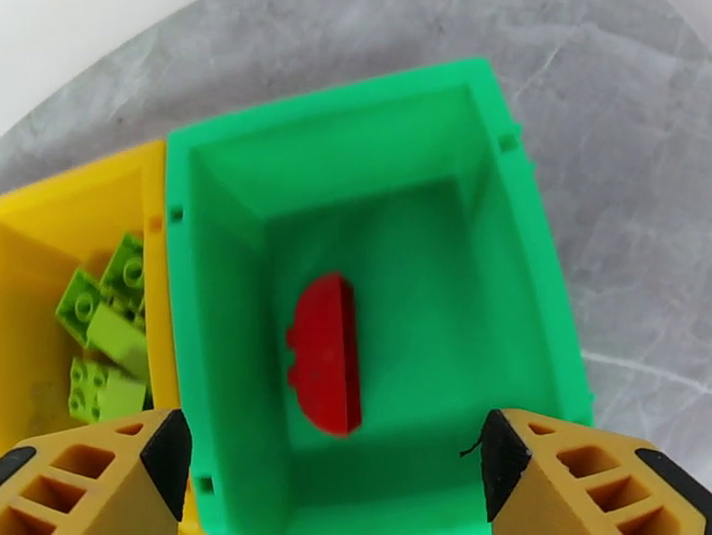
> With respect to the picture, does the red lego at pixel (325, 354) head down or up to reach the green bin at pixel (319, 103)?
Up.
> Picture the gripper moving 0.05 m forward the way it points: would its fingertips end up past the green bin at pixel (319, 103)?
No.
